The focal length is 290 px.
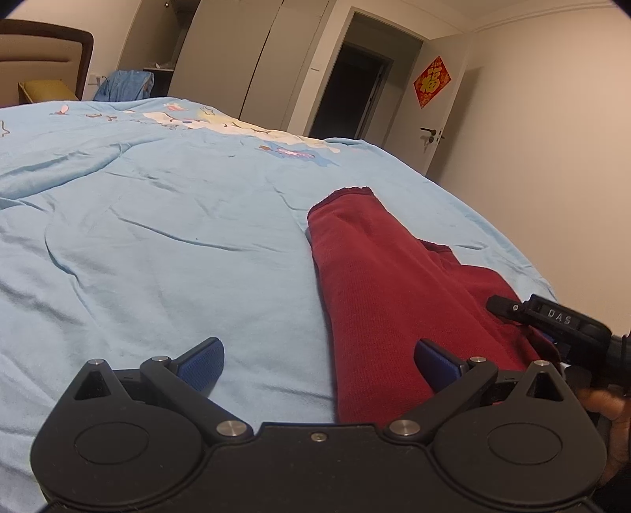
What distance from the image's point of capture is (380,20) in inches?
84.20

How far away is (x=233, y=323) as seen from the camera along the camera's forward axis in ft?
0.57

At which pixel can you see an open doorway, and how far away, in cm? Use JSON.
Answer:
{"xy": [347, 91], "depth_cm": 371.1}

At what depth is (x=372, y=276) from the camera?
19.9cm

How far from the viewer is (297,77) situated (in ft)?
7.78

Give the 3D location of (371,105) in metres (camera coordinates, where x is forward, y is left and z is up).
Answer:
(3.660, -0.657, 2.254)

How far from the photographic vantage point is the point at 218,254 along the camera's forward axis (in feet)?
0.76

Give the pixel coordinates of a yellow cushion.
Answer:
(47, 89)

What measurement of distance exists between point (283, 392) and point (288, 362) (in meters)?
0.02

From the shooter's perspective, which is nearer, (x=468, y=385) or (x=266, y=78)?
(x=468, y=385)

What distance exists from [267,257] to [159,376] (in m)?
0.18

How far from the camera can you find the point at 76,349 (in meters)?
0.10

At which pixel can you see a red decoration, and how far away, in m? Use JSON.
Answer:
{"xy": [432, 80], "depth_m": 2.089}

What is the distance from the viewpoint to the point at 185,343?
14.6 centimetres

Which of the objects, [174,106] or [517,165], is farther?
[517,165]

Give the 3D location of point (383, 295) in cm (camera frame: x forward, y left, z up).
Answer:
(18.4, -3.7, -1.8)

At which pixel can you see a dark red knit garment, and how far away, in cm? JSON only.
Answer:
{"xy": [387, 284], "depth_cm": 19.2}

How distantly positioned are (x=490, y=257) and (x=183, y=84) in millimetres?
2988

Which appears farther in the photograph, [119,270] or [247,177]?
[247,177]

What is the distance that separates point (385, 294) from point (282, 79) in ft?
9.33

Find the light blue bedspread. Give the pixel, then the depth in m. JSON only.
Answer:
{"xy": [157, 220], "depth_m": 0.238}

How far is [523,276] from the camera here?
18.72 inches
